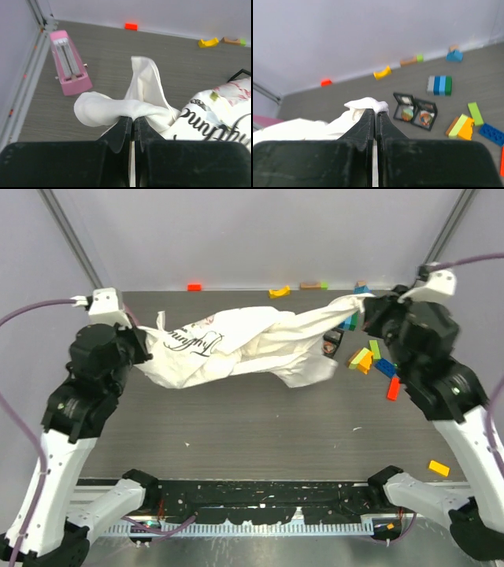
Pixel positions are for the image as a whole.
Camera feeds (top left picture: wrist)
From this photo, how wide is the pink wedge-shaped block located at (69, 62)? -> 6.6 cm
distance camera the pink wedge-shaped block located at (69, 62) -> 44.9 cm
